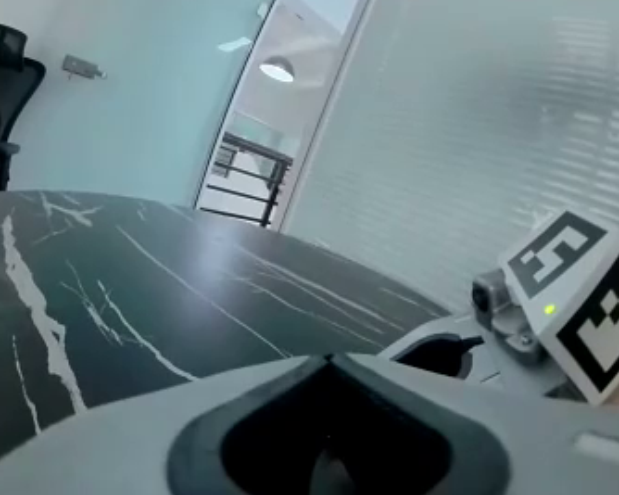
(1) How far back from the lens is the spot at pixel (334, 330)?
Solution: I'd say 1.0 feet.
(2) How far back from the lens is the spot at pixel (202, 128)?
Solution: I'd say 5.2 feet.
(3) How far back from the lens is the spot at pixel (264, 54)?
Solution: I'd say 6.0 feet.
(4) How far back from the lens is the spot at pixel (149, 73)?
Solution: I'd say 4.2 feet.
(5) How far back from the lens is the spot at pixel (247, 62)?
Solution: I'd say 5.1 feet.
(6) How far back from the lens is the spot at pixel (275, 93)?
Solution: I'd say 6.7 feet.
